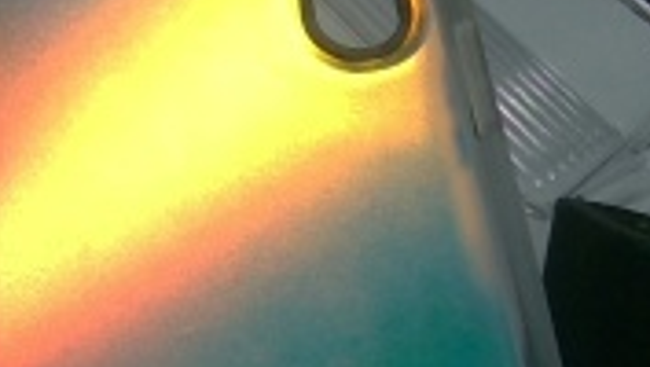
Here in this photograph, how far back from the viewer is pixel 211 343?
81 mm

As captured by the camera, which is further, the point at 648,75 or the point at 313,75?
the point at 648,75

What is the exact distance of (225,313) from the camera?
8.2 cm

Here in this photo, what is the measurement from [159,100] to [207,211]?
0.014 metres

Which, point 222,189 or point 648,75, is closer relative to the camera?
point 222,189

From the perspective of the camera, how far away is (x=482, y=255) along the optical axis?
0.294ft

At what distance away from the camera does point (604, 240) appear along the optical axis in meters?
0.095

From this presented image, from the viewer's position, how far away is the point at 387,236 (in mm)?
88

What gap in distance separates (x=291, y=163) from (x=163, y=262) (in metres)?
0.018

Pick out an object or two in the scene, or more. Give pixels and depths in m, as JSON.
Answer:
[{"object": "case", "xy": [258, 346], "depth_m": 0.081}]

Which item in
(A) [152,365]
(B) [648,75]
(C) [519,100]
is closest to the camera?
(A) [152,365]

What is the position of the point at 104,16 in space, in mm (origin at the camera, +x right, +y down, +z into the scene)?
(-26, -20, 93)

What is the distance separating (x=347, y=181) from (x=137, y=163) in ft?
0.076

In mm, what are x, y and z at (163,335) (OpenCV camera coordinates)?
(-17, 16, 80)

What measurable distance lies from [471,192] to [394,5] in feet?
0.084

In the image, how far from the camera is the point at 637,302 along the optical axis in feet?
0.298

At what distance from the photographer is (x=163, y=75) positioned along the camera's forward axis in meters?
0.091

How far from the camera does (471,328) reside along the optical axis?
8.6 centimetres
